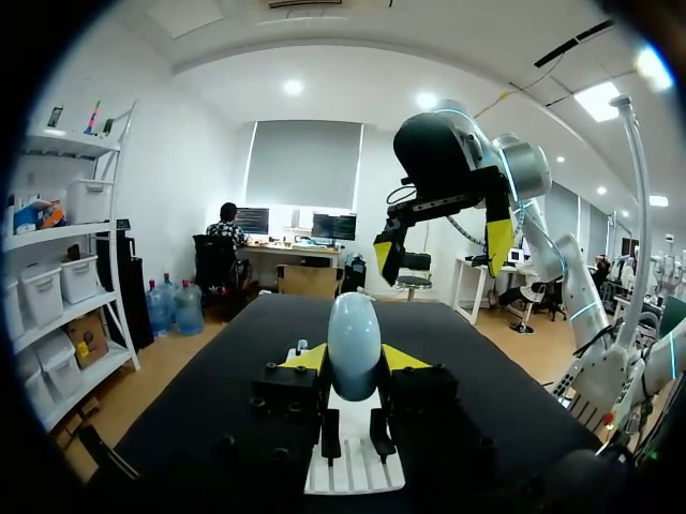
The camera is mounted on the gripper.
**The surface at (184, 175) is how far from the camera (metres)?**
1.78 m or so.

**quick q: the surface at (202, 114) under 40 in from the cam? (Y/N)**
N

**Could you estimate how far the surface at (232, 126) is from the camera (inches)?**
Roughly 96 in from the viewpoint.

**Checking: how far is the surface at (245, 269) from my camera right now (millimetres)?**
Close to 2202 mm.

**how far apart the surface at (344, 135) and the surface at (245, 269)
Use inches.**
Straight line: 86 in.

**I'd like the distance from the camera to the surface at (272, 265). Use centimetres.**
The camera is 280 cm from the surface at (272, 265).

